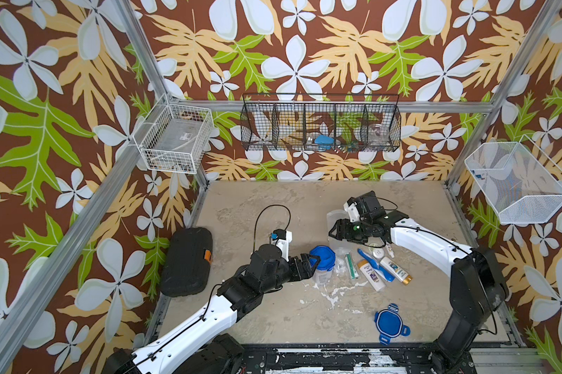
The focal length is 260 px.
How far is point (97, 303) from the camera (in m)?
0.659
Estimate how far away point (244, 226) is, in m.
1.081
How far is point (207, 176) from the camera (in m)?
1.243
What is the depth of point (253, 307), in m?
0.583
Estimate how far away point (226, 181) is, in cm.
127.2
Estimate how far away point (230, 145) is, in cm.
110.9
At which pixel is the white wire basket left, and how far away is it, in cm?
(175, 138), 86.8 cm
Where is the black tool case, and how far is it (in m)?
(186, 261), 0.902 m
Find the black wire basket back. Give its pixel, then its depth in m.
(305, 122), 0.988 m
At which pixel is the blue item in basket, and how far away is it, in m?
(323, 142), 0.961 m
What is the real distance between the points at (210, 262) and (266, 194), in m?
0.386
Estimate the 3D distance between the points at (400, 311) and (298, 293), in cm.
34.7
